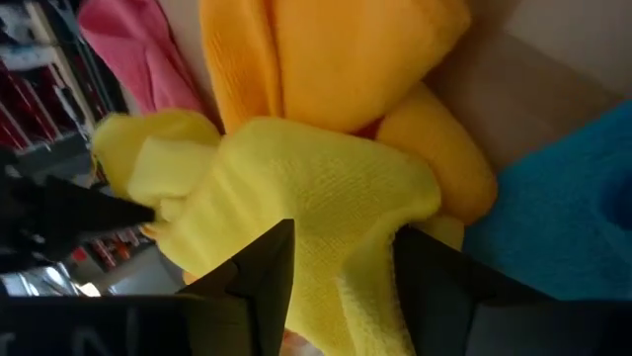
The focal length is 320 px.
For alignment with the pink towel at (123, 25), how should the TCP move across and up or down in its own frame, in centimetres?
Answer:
Left by 15.6 centimetres; up by 8.4 centimetres.
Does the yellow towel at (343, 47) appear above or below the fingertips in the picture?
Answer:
Above.
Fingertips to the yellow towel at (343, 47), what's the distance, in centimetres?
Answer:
6.4 centimetres.
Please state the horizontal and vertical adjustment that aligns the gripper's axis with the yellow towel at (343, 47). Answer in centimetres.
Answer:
Left by 0.2 centimetres; up by 6.1 centimetres.
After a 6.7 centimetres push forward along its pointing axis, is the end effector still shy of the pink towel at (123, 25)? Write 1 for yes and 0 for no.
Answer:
1
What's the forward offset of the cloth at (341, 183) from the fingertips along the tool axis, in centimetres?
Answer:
0.5 centimetres.
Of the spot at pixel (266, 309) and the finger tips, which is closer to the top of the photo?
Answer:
The finger tips.
